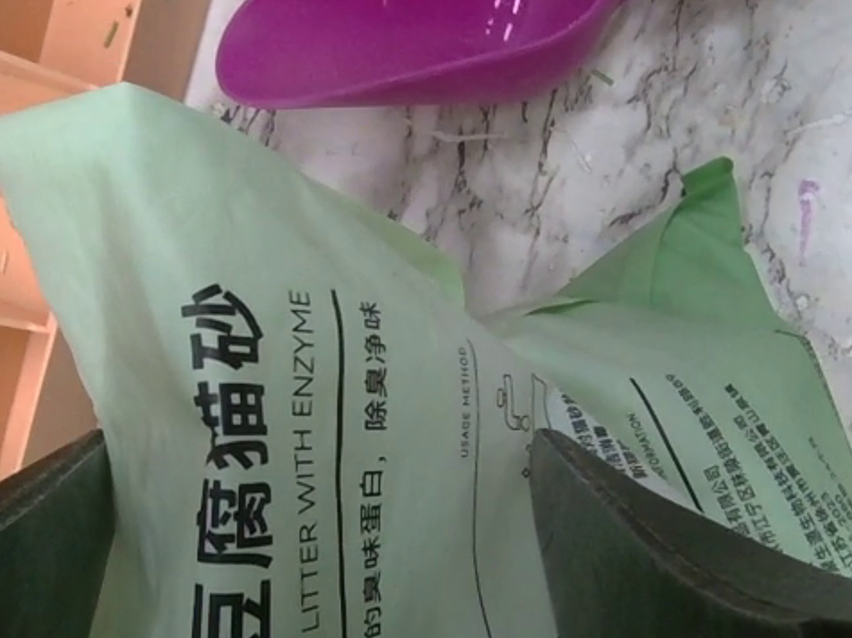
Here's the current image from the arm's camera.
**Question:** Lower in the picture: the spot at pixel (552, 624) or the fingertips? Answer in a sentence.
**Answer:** The spot at pixel (552, 624) is lower in the picture.

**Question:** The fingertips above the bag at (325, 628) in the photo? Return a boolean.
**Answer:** True.

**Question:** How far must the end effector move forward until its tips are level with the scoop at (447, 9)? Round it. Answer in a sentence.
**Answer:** Counting only the direction the gripper points, the scoop at (447, 9) is ahead of the jaw tips by 15cm.

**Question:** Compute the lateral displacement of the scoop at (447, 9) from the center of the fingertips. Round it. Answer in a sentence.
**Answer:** The left/right displacement of the scoop at (447, 9) relative to the tool tip is 3cm right.

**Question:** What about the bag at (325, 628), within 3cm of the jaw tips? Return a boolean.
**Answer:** False

